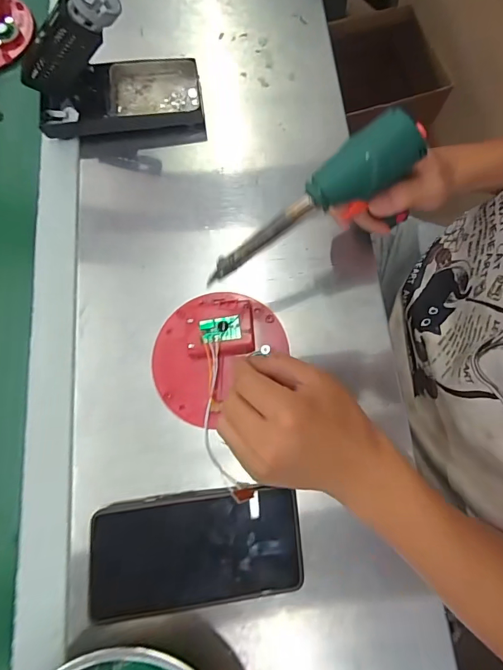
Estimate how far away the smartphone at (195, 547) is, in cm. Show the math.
Edges: (89, 567), (300, 533)
Real size parallel to the image plane ≈ 17.0 cm
Size in the image = √((300 − 89)² + (567 − 533)²) = 214 px
Focal length ≈ 400 px
Depth = focal length × real size / size in the image = 400 × 17.0 / 214 = 31.8 cm
